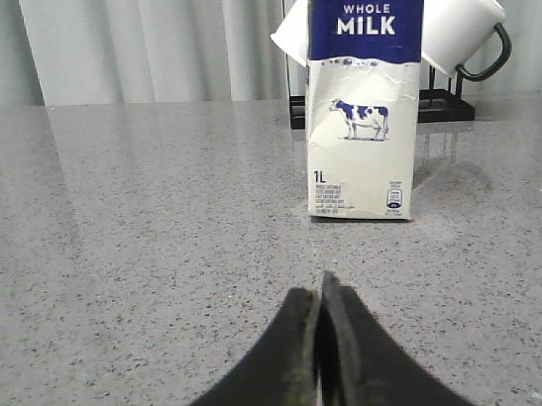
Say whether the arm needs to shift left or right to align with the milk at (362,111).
right

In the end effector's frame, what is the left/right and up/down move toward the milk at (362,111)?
3.2 centimeters right, 2.1 centimeters up

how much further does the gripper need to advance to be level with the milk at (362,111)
approx. 21.8 centimeters

